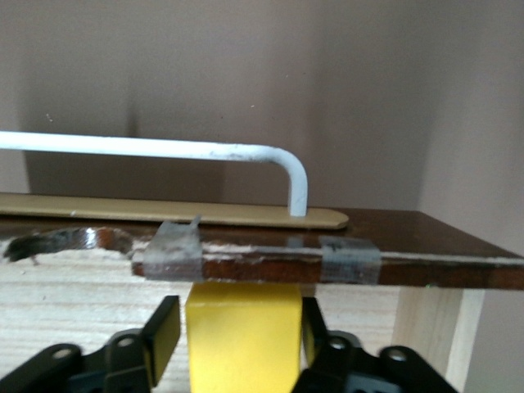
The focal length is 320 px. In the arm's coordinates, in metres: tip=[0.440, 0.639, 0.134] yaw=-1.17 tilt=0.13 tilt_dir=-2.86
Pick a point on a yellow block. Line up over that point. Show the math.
Yellow block: at (242, 325)
Going straight down, the gripper lands at: (243, 313)
Gap right in the picture: about 0.003 m
Gap up in the picture: about 0.017 m (measured in the arm's xy plane; from this camera angle, the point appears below the landing spot)
Picture right, in the arm's axes = (cos(yaw), sin(yaw)) = (cos(-1.17), sin(-1.17)) = (0.390, -0.921)
Picture up, in the arm's axes = (-sin(yaw), cos(yaw)) = (0.921, 0.390)
Move = gap right * picture right + gap up * picture up = 0.003 * (0.390, -0.921) + 0.017 * (0.921, 0.390) = (0.017, 0.004) m
New position = tip + move = (0.440, 0.639) + (0.017, 0.004) = (0.457, 0.643) m
Length of the move = sqrt(0.017^2 + 0.004^2) = 0.017 m
Lined up before moving (within 0.02 m)? 0.017 < 0.02, so yes
